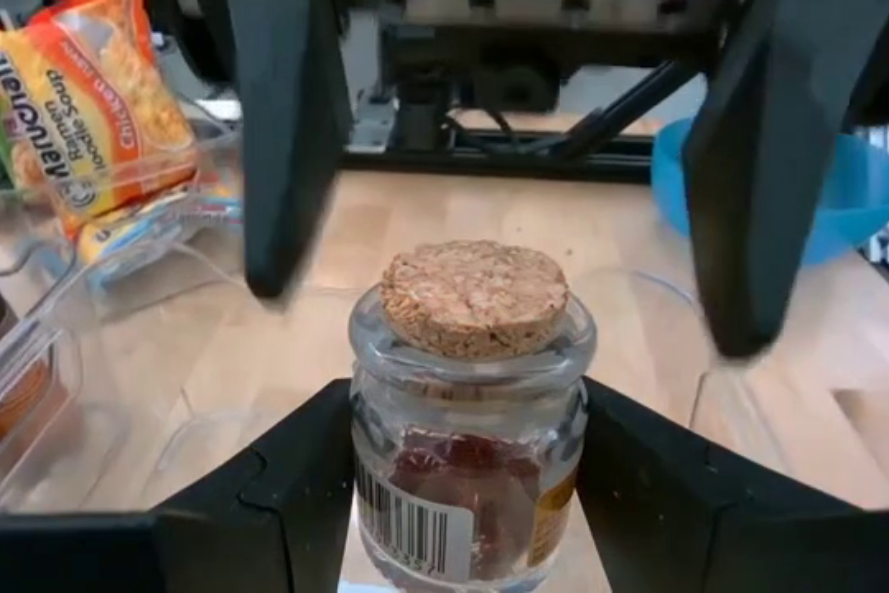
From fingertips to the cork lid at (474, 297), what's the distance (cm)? 3.8 centimetres
